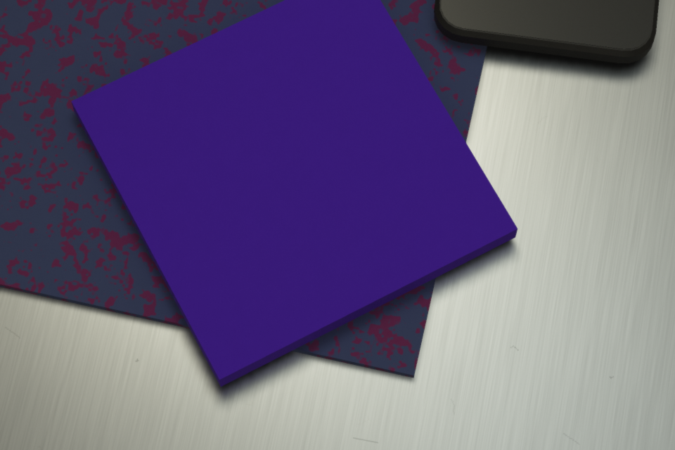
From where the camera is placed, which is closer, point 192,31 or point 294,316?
point 294,316

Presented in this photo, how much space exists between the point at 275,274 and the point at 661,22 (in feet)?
0.516

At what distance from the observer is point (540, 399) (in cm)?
62.9

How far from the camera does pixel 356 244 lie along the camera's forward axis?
2.082ft

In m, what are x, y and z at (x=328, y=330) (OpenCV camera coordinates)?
(-0.003, 0.033, 0.631)

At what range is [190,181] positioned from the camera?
64.1 cm

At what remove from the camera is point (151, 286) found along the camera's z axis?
637mm

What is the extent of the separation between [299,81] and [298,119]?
0.013 meters

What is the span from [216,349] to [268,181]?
0.189 feet

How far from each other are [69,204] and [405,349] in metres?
0.117

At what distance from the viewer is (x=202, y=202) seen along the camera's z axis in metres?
0.639

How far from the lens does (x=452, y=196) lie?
25.21 inches

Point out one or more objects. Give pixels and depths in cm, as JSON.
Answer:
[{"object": "tile", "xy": [291, 176], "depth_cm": 64.2}]

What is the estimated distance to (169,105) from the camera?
650 mm

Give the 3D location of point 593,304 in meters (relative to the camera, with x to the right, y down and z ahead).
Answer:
(0.080, 0.025, 0.640)

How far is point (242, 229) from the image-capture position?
0.636 m

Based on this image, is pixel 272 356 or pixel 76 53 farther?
pixel 76 53
